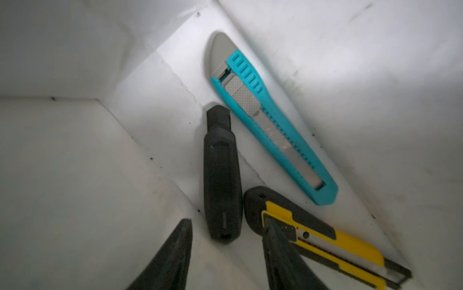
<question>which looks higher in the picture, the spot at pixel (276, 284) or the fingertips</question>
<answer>In the picture, the fingertips appear higher than the spot at pixel (276, 284).</answer>
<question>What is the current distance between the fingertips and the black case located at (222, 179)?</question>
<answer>About 0.035 metres from the black case located at (222, 179).</answer>
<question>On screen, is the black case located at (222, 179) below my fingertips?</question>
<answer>No.</answer>
